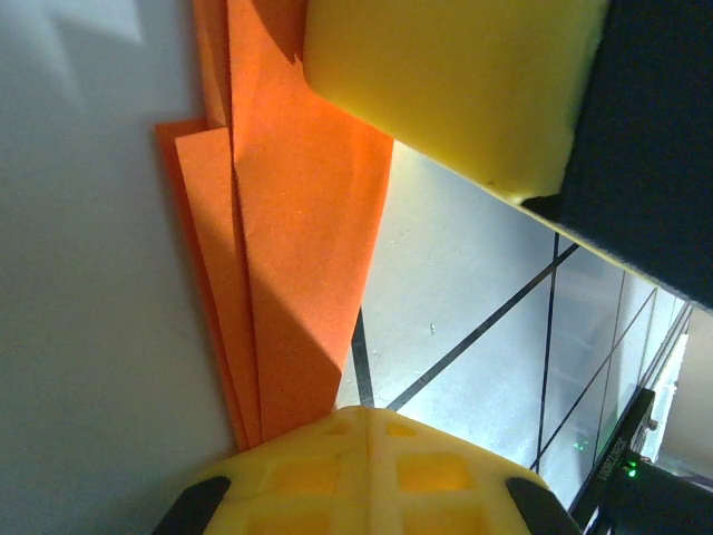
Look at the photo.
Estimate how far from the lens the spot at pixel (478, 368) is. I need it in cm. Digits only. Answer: 13.5
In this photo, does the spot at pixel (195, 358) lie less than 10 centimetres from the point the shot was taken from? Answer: yes
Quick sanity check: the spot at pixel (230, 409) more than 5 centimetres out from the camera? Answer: yes
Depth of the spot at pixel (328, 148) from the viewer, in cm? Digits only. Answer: 7.2
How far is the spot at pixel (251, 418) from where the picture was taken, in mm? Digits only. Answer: 74
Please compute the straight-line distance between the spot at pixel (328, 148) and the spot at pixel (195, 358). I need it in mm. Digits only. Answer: 38
